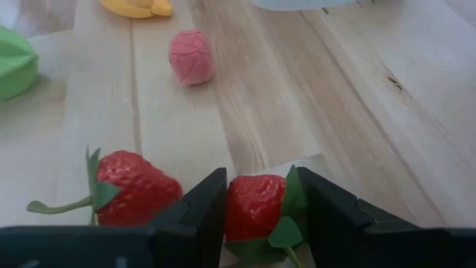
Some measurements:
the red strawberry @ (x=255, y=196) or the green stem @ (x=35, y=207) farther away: green stem
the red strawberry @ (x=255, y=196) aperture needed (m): 0.02
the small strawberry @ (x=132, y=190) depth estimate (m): 0.09
